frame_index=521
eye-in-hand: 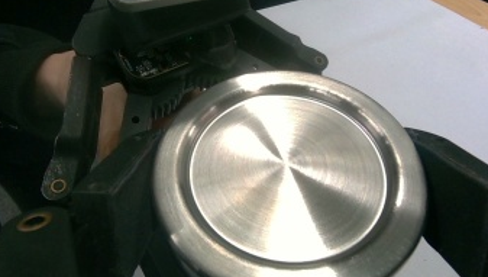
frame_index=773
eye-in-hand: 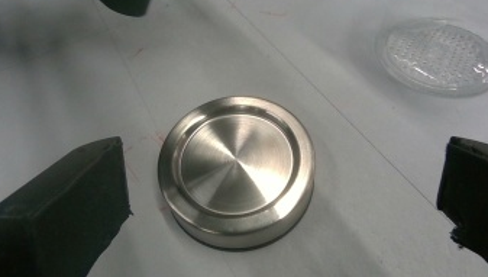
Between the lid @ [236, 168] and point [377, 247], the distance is 6.9 centimeters.
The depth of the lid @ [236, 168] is 14.0 centimeters.
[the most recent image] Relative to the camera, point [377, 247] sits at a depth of 13.3 centimeters.
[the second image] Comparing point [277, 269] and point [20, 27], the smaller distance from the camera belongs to point [277, 269].
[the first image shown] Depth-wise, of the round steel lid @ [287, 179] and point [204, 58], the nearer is the round steel lid @ [287, 179].
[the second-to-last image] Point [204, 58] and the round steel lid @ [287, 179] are 7.0 centimeters apart.
